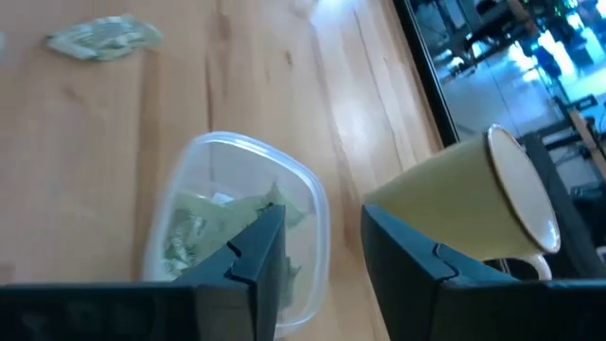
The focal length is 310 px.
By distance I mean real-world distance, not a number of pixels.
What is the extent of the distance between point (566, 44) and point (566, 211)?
215.6 cm

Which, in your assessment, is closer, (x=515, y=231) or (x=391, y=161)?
(x=515, y=231)

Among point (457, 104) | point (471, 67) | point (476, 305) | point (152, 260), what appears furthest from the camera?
point (471, 67)

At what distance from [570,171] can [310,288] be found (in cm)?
323.7

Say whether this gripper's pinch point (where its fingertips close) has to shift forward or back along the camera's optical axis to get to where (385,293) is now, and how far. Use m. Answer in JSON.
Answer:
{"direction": "back", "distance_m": 0.021}

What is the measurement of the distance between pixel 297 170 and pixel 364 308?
0.440 ft

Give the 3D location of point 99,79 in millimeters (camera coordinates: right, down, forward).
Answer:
(-117, -52, 178)

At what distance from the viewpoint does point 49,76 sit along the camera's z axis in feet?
0.532

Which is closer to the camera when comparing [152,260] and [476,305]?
[476,305]

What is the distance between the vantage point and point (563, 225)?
6.612 feet

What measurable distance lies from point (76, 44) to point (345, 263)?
22.8 centimetres

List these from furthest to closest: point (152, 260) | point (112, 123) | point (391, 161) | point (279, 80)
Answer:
point (391, 161) > point (279, 80) > point (112, 123) > point (152, 260)

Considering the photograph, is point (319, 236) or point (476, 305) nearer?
point (476, 305)

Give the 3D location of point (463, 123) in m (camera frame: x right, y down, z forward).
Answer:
(1.551, -0.433, 2.950)

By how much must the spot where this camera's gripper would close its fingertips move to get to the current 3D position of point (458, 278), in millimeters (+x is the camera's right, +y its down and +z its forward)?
(21, 3, -48)

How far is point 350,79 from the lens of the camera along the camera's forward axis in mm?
356

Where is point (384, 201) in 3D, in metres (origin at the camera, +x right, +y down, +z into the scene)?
(0.071, 0.028, 0.266)

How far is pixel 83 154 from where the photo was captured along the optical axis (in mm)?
158

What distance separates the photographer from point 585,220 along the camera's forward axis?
7.914ft

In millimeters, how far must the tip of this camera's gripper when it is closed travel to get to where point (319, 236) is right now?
60

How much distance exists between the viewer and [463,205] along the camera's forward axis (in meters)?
0.209

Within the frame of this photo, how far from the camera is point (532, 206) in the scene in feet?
0.688

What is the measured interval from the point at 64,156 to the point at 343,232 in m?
0.193

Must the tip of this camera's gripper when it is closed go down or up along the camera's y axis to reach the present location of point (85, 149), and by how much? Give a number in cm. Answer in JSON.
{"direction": "up", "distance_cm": 2.9}

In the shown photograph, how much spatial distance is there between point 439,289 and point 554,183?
2.832 meters

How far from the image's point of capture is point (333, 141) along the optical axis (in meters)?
0.292

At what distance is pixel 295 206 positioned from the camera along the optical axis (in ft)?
0.578
